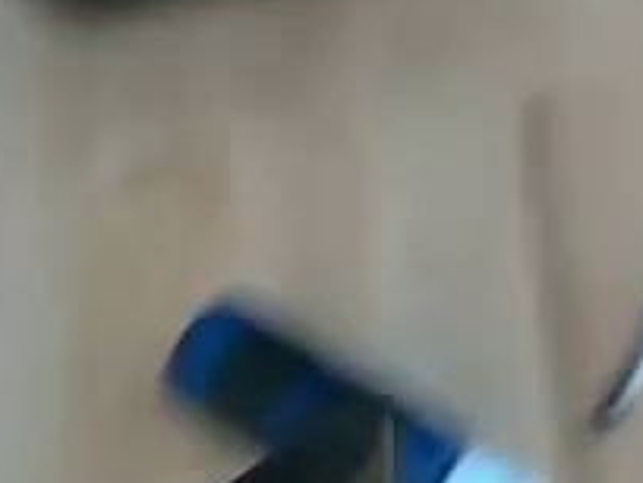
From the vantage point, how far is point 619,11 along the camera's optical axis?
306mm

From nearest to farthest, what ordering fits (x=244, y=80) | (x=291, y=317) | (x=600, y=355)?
(x=600, y=355) → (x=291, y=317) → (x=244, y=80)

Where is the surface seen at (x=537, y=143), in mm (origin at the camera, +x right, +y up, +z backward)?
(64, 29, -299)

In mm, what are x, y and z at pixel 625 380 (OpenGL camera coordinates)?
(83, -38, -272)

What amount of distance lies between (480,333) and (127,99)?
132 mm

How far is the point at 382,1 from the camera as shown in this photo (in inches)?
12.76

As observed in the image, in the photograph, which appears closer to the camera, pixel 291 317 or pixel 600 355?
pixel 600 355

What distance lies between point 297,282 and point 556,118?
0.090 metres

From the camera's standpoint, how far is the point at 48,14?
0.348 meters

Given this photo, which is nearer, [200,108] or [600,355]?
[600,355]

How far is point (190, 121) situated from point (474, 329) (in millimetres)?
109

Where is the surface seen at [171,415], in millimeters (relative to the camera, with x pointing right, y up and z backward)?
(-41, -49, -299)

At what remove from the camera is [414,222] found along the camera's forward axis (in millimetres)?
300

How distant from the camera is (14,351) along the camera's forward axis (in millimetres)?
315

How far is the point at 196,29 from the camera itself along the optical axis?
13.18 inches

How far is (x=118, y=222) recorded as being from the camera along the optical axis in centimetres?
32.1

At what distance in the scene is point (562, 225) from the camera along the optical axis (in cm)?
29.0

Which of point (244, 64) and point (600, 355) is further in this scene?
point (244, 64)

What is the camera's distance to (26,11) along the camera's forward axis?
35.0cm

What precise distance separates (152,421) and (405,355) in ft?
0.240

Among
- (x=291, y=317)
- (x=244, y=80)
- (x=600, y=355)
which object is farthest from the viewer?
(x=244, y=80)

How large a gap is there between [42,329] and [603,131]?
0.568 ft

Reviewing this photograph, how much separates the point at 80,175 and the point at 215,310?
7.9cm
